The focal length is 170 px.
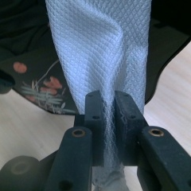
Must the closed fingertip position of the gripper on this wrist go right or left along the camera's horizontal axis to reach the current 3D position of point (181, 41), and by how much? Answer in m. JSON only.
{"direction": "right", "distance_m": 0.066}

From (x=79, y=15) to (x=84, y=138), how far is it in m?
0.070

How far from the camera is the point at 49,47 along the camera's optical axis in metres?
0.169

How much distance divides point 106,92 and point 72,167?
51 millimetres

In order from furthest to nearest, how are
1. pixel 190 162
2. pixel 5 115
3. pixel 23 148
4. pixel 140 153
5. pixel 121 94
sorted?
1. pixel 5 115
2. pixel 23 148
3. pixel 121 94
4. pixel 140 153
5. pixel 190 162

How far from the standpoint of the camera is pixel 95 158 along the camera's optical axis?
0.259ft

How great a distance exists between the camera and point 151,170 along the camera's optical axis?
6.6 cm

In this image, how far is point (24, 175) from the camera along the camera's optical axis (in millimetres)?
52

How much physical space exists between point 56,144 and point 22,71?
0.423 feet

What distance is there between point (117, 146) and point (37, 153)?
21.2cm

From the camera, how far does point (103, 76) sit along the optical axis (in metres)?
0.097

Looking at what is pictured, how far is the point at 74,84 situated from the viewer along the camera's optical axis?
106mm

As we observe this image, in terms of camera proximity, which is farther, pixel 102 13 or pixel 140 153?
pixel 102 13

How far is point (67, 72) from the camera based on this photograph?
0.356ft

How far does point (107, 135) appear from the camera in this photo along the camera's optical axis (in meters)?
0.093

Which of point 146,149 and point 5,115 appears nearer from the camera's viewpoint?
point 146,149

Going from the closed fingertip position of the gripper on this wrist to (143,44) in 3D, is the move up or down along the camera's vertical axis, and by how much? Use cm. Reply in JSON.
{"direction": "up", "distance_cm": 3.8}

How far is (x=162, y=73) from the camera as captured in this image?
1.044 feet

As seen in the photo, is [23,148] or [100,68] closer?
[100,68]

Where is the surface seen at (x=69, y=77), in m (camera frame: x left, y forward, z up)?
(0.016, 0.108, 0.011)

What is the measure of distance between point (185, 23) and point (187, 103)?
19.9 cm

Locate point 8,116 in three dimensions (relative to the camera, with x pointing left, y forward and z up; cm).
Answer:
(14.8, 28.9, -3.6)

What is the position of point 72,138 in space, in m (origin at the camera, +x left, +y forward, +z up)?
(0.009, 0.066, -0.016)

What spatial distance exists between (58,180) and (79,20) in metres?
0.084

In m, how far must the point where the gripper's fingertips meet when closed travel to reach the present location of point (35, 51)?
0.106

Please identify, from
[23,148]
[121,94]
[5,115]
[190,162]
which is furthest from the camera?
[5,115]

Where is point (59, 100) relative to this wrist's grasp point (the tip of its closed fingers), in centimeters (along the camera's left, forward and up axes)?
(5.8, 13.6, 0.0)
